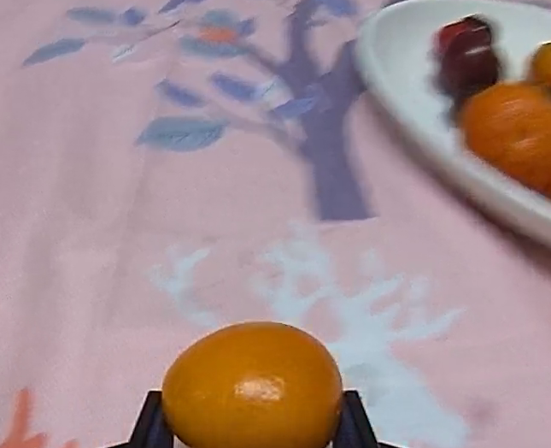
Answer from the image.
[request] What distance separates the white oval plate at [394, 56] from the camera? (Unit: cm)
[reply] 27.9
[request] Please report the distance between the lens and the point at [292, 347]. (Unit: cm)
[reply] 10.7
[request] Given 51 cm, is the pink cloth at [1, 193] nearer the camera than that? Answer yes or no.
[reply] yes
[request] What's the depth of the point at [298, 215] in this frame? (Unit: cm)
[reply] 21.2
